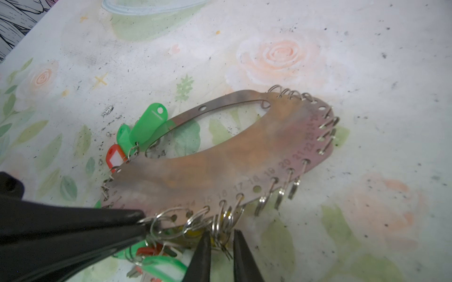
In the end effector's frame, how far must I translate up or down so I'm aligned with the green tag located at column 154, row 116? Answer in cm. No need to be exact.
4 centimetres up

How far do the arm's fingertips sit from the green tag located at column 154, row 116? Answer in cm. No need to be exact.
12 centimetres

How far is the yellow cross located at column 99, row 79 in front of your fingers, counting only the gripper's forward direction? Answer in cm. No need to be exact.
19 centimetres

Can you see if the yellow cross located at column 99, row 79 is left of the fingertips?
Yes

